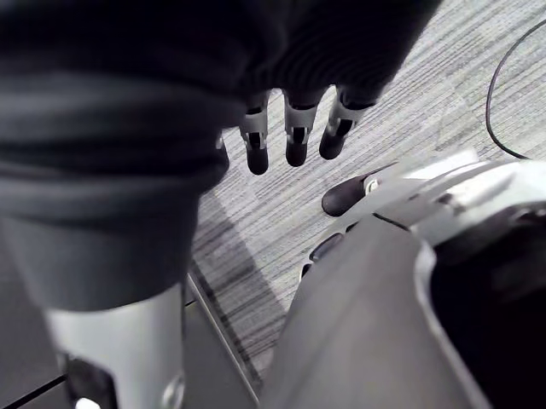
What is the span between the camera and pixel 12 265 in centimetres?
22.1

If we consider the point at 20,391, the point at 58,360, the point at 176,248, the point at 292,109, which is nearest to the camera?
the point at 176,248

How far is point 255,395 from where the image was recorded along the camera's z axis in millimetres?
393

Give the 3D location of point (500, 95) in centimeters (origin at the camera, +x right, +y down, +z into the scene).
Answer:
(46.0, -23.1, 50.4)

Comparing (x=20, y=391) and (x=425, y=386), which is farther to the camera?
(x=20, y=391)

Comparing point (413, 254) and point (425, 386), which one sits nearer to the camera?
point (425, 386)

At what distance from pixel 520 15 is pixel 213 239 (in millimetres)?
816

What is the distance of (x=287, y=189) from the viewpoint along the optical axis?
63.6 centimetres

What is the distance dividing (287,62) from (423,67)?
0.632 metres

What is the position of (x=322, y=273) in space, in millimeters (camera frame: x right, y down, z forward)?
(29, 31, 131)

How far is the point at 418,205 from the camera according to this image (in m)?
0.129

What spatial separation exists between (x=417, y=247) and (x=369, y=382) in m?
0.056

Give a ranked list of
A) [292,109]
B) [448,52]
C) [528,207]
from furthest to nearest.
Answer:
1. [448,52]
2. [292,109]
3. [528,207]

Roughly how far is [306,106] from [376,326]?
0.093m

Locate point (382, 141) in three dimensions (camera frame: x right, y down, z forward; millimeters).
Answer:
(255, -159, 570)

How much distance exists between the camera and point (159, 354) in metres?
0.080

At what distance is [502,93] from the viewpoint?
1.650 feet

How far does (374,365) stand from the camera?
2.99 inches

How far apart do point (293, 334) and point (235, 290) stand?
2.000ft

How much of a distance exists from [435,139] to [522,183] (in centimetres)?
52.4

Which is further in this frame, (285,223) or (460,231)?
(285,223)

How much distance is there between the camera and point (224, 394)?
0.340m

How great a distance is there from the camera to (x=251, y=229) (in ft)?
2.200
